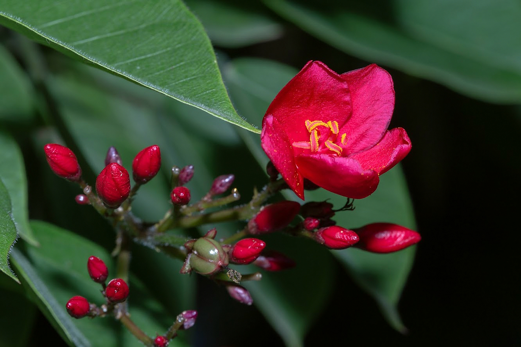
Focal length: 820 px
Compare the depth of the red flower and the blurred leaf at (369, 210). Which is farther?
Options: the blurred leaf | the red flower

the blurred leaf

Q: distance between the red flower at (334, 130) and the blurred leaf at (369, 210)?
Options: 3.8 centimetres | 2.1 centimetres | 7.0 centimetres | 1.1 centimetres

3.8 centimetres

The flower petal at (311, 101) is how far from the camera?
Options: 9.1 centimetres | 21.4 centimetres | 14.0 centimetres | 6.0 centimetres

14.0 centimetres

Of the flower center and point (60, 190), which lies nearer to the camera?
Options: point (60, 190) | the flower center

the flower center

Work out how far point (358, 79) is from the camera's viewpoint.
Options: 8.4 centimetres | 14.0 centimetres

14.0 centimetres

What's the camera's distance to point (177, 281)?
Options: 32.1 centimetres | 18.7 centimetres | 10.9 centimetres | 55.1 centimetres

18.7 centimetres

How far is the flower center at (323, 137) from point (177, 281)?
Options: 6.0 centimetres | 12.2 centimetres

6.0 centimetres

